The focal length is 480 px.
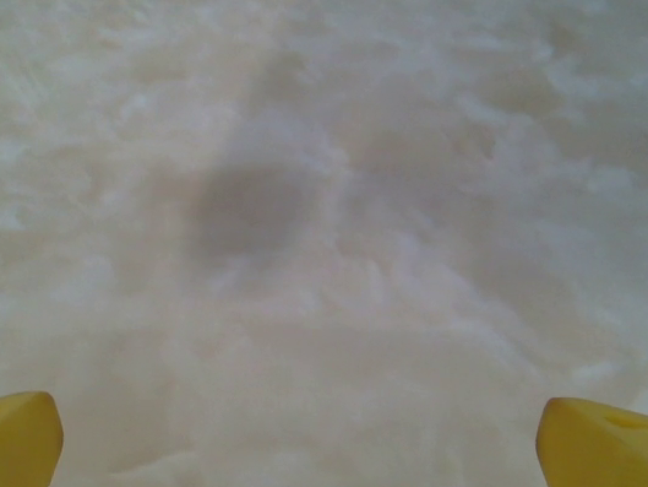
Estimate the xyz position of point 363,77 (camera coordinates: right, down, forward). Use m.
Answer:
(0.019, -0.079, 0.233)

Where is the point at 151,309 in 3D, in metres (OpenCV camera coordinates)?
(-0.057, 0.022, 0.156)

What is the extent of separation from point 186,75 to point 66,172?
0.077m

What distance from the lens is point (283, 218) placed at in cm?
18.0

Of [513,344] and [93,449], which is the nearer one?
[93,449]

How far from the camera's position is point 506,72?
0.781ft

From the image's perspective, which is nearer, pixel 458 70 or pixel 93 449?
pixel 93 449

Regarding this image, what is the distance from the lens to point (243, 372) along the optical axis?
145 mm

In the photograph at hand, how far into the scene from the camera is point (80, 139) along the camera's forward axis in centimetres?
20.3

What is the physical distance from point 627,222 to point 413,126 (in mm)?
90

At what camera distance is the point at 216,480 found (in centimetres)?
12.7

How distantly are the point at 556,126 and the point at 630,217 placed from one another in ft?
0.172

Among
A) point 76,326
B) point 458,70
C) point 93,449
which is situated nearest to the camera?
point 93,449

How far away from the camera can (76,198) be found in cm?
18.3

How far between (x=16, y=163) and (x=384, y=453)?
0.182 meters

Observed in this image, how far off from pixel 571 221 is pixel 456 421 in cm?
9.2

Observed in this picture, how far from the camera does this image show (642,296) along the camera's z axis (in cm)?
16.6

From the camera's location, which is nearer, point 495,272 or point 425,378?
point 425,378

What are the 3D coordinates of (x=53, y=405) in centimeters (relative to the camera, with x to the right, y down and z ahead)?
(-5.3, 3.2, 9.1)

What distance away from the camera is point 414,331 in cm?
15.5

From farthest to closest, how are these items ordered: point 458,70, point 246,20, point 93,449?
point 246,20 > point 458,70 > point 93,449

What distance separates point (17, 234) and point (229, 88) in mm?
112

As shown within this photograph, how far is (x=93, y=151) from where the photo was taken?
0.652 feet
